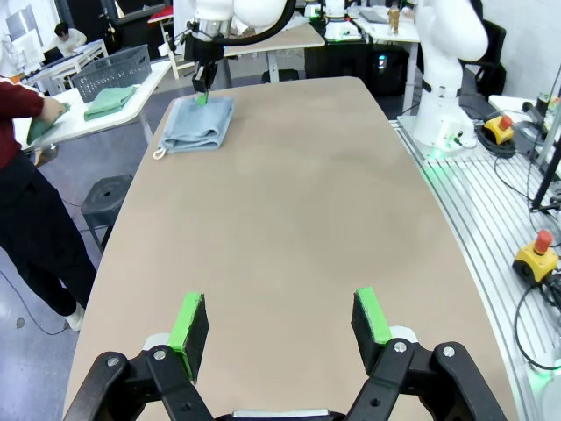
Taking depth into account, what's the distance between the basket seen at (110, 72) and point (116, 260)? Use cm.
91.5

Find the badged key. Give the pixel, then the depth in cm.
badged key not visible

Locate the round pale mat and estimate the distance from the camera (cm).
no round pale mat visible

